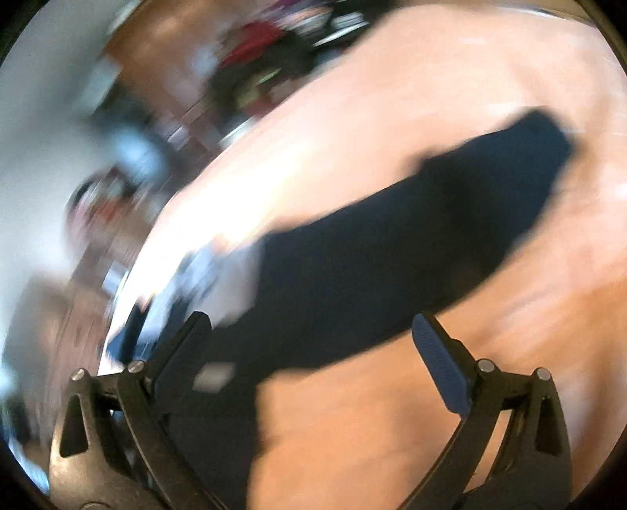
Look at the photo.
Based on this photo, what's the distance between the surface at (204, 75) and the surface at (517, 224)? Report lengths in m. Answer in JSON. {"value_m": 2.173}
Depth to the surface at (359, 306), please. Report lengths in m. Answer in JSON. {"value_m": 0.261}
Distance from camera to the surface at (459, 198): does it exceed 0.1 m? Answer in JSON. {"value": true}
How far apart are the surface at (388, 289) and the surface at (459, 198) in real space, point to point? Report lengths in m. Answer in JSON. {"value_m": 0.140}
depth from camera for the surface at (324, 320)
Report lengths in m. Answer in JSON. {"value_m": 0.278}
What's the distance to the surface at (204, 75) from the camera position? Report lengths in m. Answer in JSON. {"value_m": 1.443}
